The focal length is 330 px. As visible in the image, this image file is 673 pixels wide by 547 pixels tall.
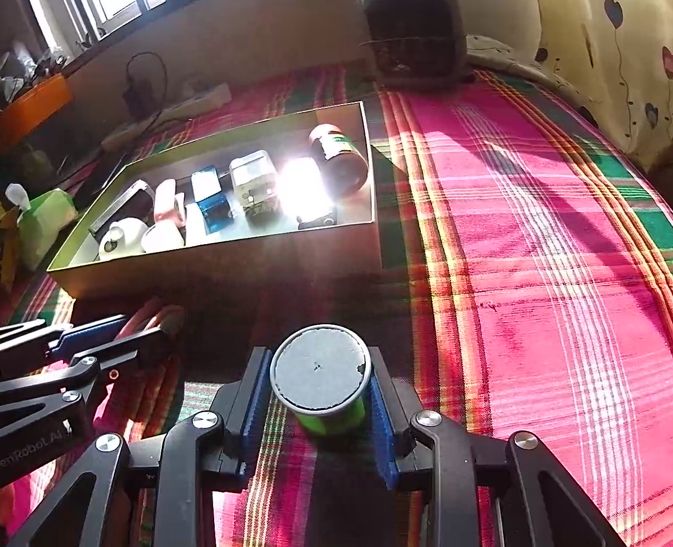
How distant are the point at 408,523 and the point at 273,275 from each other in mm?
130

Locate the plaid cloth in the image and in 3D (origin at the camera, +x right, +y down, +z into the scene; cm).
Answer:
(555,290), at (10.8, 0.8, 13.6)

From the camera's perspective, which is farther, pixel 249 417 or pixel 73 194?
pixel 73 194

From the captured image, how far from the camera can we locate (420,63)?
0.306 m

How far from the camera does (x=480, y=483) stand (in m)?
0.066

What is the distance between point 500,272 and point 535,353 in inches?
1.83

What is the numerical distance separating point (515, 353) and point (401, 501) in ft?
0.247

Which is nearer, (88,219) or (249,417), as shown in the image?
(249,417)

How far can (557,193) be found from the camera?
17.9 centimetres

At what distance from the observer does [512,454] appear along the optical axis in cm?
6.4

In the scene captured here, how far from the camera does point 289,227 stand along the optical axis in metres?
0.200

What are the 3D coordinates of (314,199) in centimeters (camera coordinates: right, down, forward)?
(-1.3, -4.5, 19.6)

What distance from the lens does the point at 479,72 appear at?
0.361m

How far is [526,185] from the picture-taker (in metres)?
0.190

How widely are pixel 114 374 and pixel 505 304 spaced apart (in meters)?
0.181

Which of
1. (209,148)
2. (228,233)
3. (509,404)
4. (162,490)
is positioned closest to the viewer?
(162,490)

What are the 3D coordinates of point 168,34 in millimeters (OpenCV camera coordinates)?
(-294, -436, 420)

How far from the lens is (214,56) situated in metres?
0.462
